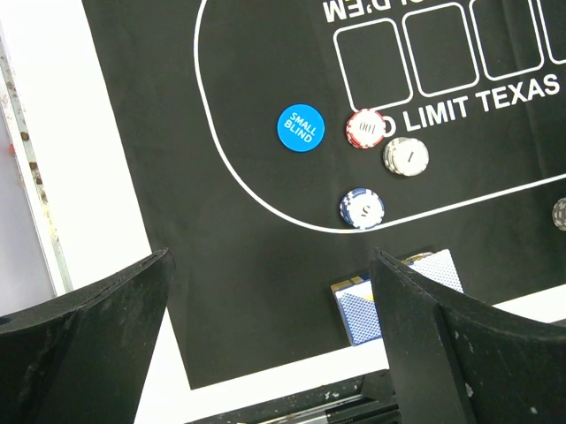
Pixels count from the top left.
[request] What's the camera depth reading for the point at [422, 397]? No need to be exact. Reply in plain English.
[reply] The point at [422, 397] appears at a camera distance of 4 inches.
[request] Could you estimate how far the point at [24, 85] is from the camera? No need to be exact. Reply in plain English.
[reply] The picture puts the point at [24, 85] at a depth of 14 inches.
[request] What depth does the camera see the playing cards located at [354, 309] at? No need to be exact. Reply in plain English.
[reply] The estimated depth of the playing cards located at [354, 309] from the camera is 14 inches.
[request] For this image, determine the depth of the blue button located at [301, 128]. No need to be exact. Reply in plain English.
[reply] The blue button located at [301, 128] appears at a camera distance of 15 inches.
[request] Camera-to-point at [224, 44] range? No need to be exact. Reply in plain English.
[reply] The range from the camera to the point at [224, 44] is 14 inches.
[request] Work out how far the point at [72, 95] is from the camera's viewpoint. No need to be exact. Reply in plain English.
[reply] The point at [72, 95] lies at roughly 14 inches from the camera.
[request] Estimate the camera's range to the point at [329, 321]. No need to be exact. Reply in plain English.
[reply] The camera sees the point at [329, 321] at a depth of 15 inches.
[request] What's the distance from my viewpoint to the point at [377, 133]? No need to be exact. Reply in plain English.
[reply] The camera is separated from the point at [377, 133] by 15 inches.
